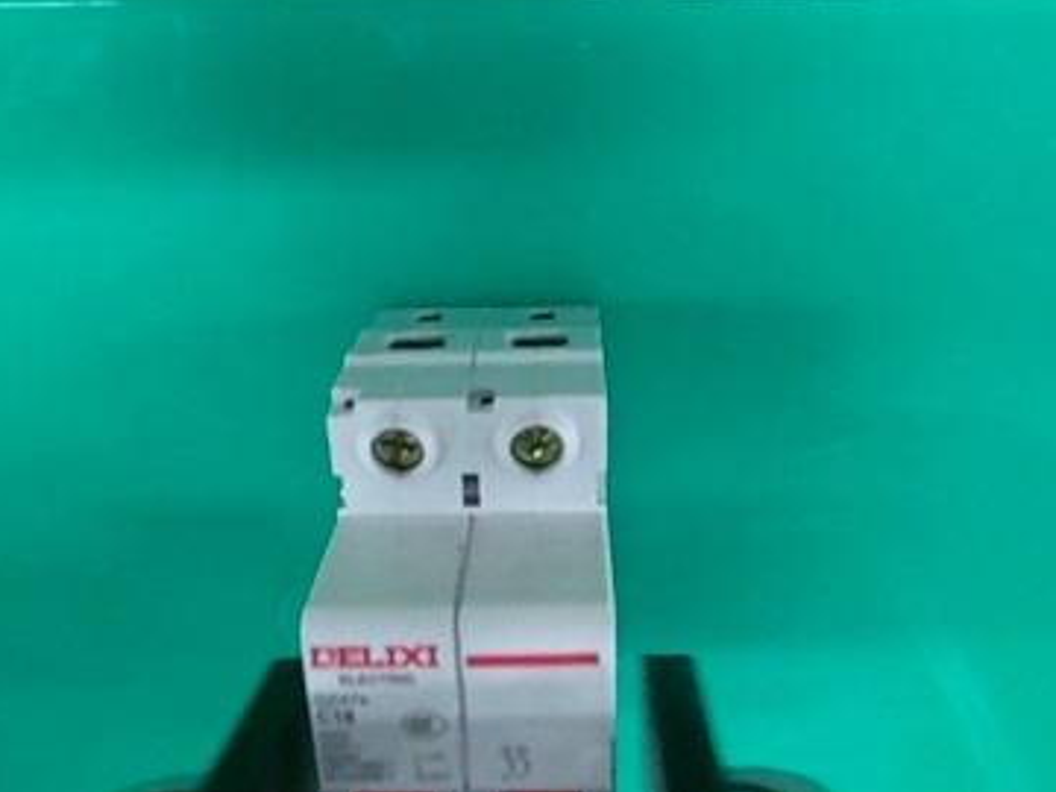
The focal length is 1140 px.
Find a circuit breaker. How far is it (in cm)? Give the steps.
Pixel: (462, 605)
Edge pixels: (303, 633), (614, 633)
Apparent size = 614 - 303 = 311 px
Real size ≈ 3.6 cm
Distance = focal length · real size / apparent size = 1140 · 3.6 / 311 = 13.2 cm
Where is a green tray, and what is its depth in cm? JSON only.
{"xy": [1001, 162], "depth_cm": 17.6}
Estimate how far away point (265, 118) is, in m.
0.18
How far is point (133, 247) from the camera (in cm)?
18.3
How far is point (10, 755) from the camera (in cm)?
21.6
